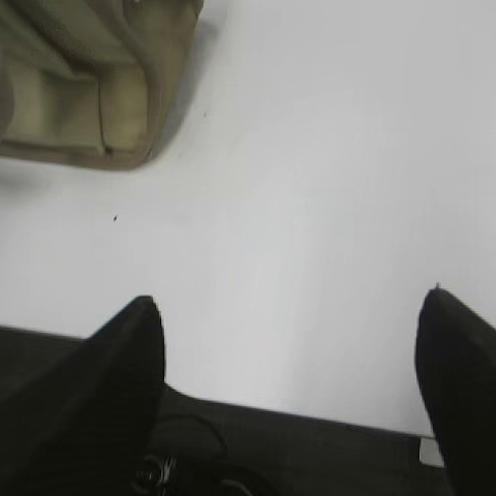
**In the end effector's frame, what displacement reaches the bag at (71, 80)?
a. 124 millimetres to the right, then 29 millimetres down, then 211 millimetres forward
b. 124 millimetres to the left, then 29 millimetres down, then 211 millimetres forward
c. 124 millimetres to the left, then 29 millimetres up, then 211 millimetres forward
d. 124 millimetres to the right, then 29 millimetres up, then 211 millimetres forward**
c

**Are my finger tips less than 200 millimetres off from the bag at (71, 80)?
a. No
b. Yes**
a

